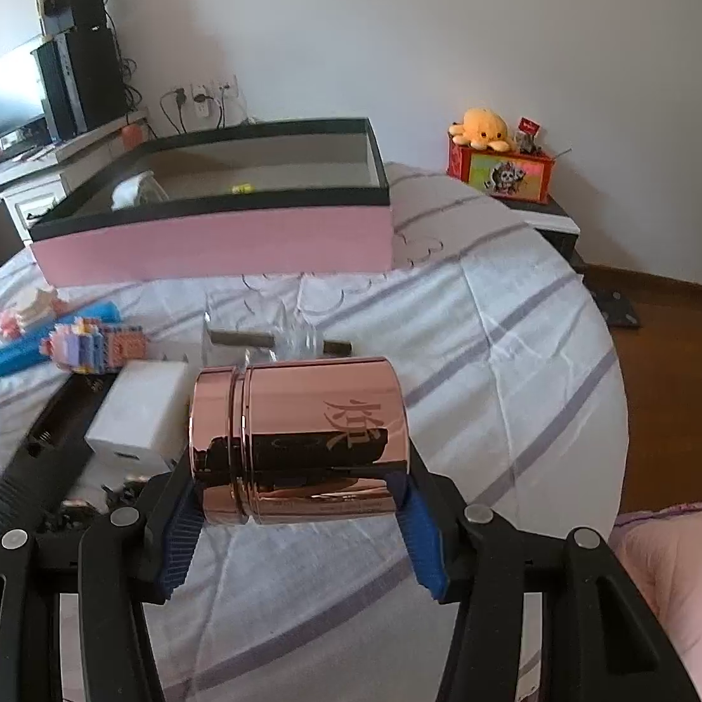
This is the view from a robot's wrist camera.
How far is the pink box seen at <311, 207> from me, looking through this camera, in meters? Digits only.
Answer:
0.225
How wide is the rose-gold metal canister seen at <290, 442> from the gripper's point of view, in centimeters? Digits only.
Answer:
5.2
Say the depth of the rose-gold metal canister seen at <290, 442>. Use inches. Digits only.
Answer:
3.4
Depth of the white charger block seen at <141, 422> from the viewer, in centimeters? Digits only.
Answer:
15.2
